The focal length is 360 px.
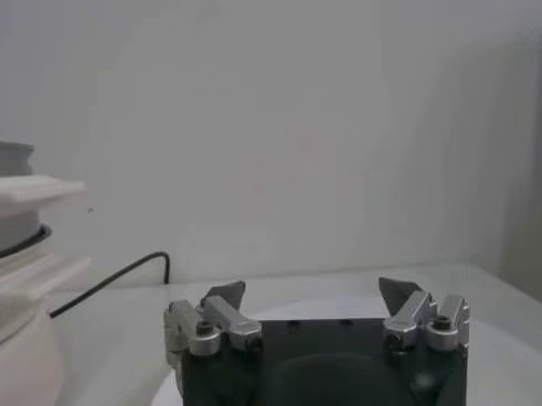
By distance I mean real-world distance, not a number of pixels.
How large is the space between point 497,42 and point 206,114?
494 millimetres

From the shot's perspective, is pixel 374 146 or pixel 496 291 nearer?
pixel 496 291

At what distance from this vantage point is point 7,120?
57.9cm

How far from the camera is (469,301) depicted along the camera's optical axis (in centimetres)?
45.6

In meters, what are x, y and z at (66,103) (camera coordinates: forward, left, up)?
(0.578, 0.307, 0.151)

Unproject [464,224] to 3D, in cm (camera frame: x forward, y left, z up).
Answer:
(60.8, -33.9, -3.8)

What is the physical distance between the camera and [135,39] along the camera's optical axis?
56.8cm

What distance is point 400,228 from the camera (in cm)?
60.8

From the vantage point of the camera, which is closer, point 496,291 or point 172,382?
point 172,382

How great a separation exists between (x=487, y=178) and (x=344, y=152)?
0.257m

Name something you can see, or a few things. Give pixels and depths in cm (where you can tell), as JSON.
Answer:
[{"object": "black cable", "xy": [114, 276]}, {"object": "empty white plate", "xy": [511, 375], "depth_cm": 29.6}]

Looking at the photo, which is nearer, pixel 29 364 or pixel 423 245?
pixel 29 364

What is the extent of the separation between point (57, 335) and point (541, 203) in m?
0.772

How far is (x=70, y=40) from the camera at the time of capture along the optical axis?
565 mm

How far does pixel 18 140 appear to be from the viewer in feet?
1.912

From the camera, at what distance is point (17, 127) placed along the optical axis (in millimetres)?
580

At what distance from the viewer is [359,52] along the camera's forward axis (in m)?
0.574

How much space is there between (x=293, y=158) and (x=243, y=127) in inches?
3.65
